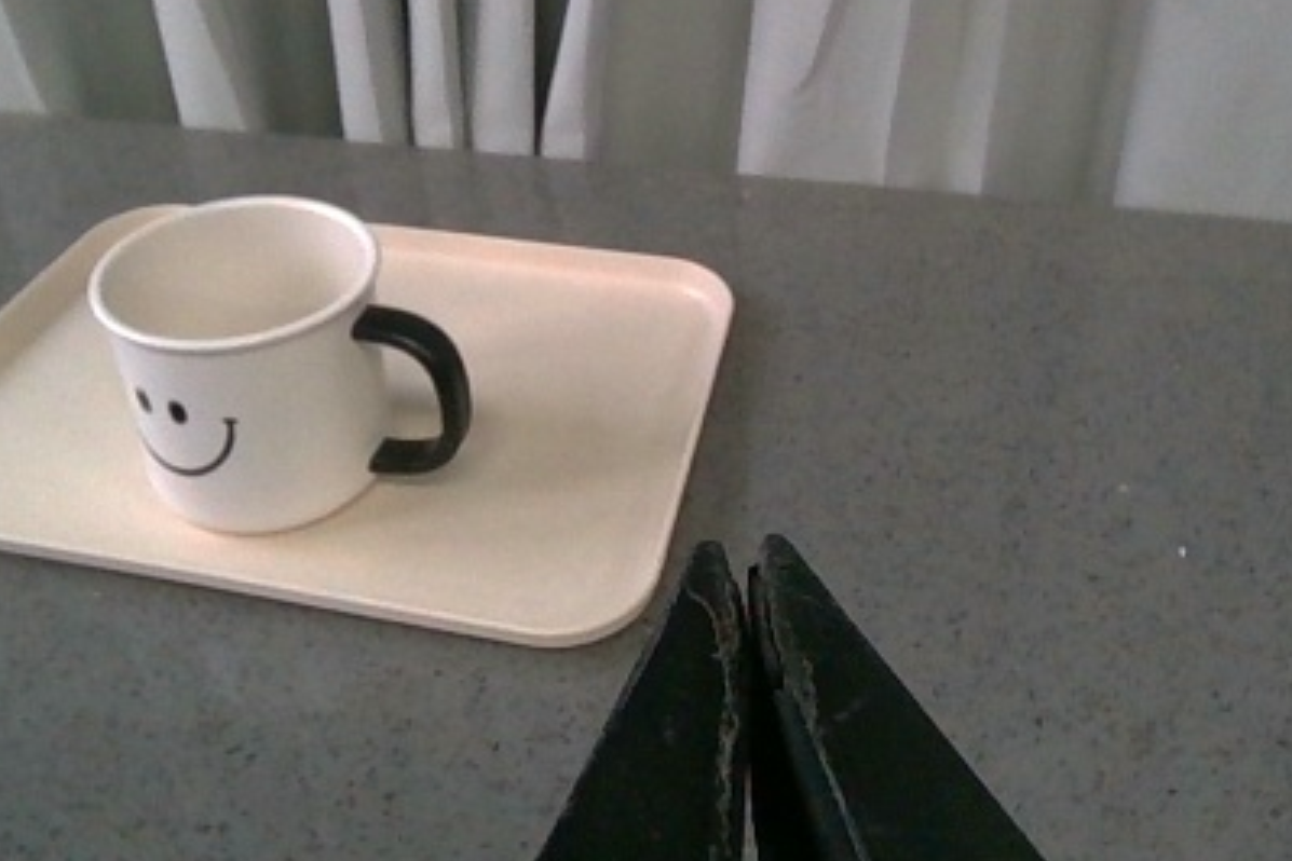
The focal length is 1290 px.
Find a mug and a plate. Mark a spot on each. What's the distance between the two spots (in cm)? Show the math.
Mug: pixel (238, 370), depth: about 39.4 cm
Plate: pixel (532, 545), depth: about 44.1 cm
Gap in the image plane: about 10.7 cm
Depth gap = 44.1 - 39.4 = 4.7 cm
Straight-line distance = sqrt(gap in the image plane^2 + depth gap^2) = sqrt(10.7^2 + 4.7^2) = 11.7 cm
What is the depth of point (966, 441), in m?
0.487
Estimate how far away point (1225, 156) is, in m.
0.606
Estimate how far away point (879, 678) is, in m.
0.082
